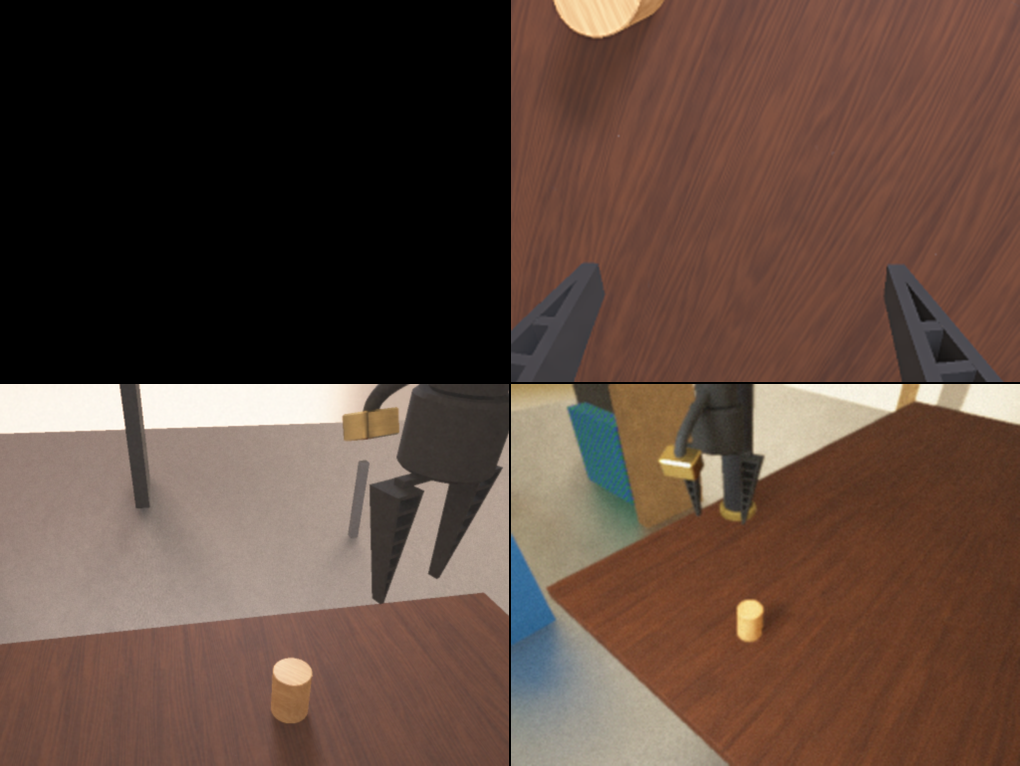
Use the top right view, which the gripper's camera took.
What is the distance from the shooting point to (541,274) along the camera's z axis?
35.0 centimetres

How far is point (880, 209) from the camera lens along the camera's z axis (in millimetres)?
319

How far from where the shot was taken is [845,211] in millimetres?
320

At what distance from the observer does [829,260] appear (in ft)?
1.100

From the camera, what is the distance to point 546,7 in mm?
274

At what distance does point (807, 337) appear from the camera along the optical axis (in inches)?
14.27

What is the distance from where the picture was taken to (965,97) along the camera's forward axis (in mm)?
288
